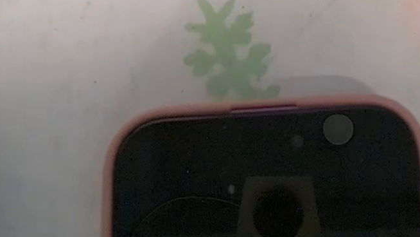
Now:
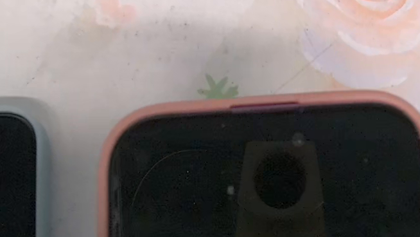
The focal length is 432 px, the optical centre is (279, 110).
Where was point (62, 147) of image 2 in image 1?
out of view
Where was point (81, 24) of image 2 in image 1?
out of view
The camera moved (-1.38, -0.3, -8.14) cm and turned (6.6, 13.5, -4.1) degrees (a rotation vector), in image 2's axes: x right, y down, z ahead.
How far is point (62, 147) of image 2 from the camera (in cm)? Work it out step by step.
In image 1: out of view, so can't triangulate
Depth by eye ≈ 16.8 cm
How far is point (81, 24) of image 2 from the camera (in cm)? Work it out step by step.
In image 1: out of view, so can't triangulate
Depth by eye ≈ 18.4 cm
